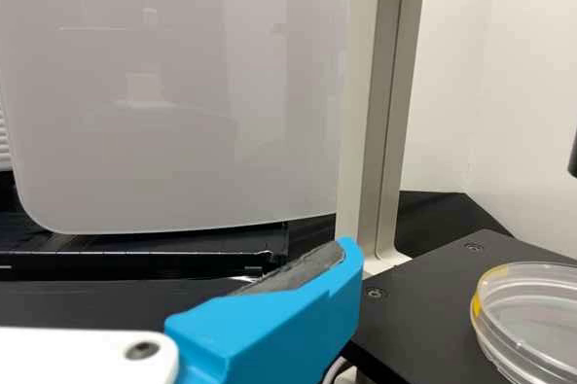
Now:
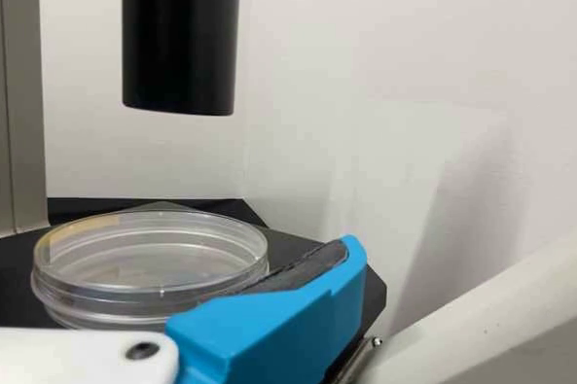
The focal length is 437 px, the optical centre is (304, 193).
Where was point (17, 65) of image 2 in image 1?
[396, 120]
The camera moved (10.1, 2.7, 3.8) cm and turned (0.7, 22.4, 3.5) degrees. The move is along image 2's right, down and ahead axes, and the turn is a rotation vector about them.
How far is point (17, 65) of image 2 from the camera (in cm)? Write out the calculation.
In image 1: (396, 120)
Lens distortion: small
Without the rotation = (396, 120) rotated by (-0.7, -22.4, -3.5) degrees = (219, 126)
Disparity in x = 219 - 17 = 202 px
Pixels from centre = 219 - 304 = -85 px
Depth = (focal length * move right - pixels from centre * move ahead) / disparity = (437 * 10.1 - (-85) * 3.8) / 202 = (4413.7 - (-323)) / 202 = 4736.7 / 202 = 23.4 cm
